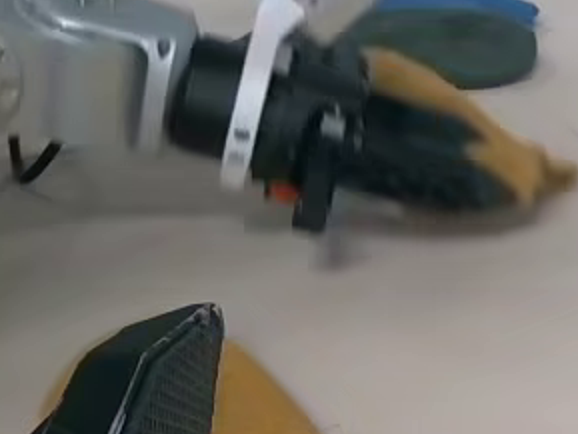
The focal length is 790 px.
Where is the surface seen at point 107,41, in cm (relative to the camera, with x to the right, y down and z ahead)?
(-6.3, -6.1, 28.3)

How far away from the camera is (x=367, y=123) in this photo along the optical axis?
0.30 meters

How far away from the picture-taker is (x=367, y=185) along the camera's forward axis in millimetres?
304

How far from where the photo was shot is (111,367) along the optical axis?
0.258ft

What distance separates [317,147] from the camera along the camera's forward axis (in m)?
0.29

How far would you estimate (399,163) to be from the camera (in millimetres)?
299

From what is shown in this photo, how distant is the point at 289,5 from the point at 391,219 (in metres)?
0.10

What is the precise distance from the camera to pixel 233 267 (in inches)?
12.35

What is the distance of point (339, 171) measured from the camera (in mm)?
297

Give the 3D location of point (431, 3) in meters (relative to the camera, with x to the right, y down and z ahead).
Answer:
(0.093, -0.139, 0.511)

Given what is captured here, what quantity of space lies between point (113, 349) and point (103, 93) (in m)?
0.22

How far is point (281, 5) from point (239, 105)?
0.04 m

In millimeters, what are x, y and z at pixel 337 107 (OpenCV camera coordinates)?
(18, -40, 291)

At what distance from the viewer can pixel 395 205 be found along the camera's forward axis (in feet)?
1.12

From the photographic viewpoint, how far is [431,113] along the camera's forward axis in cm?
31.3

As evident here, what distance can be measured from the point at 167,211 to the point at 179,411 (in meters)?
0.27

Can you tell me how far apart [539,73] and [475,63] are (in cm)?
4.4
